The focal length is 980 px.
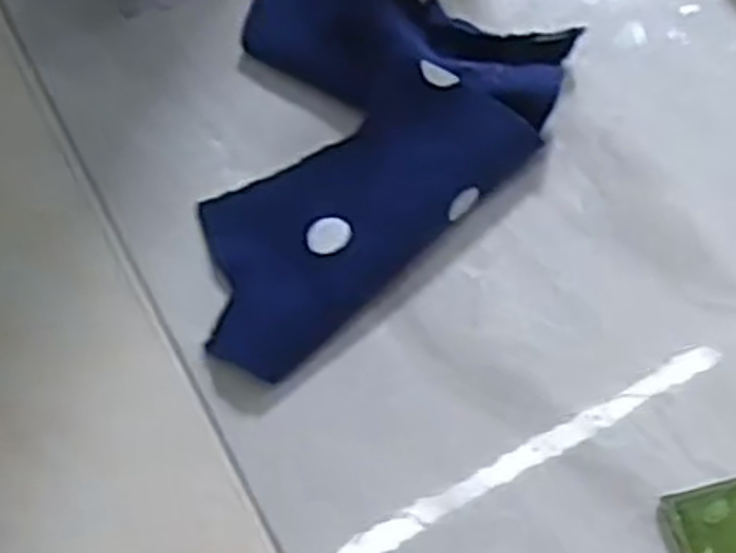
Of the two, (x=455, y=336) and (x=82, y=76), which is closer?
(x=455, y=336)

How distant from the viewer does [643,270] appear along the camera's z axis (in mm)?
187

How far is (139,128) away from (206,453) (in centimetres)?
6.9

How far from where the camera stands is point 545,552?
16.9 centimetres

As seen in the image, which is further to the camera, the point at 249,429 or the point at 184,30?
the point at 184,30

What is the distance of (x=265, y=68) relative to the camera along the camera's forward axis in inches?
8.33

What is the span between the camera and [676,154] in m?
0.20

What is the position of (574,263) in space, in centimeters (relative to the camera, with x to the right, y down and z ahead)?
(4.1, -0.3, 18.9)

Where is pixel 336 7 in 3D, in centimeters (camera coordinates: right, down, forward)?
(-0.5, -5.2, 20.0)

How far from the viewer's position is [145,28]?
0.719 feet

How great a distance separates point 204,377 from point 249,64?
0.07 m

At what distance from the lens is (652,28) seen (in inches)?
8.13

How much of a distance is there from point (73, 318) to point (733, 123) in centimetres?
13.5

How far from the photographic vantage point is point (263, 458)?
7.19 inches

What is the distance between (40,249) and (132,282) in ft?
0.06

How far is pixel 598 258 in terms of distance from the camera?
189mm

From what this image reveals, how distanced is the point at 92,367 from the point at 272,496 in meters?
0.04

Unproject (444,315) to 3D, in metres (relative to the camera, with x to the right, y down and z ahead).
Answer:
(0.015, 0.008, 0.189)

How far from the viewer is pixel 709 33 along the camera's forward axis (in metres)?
0.20
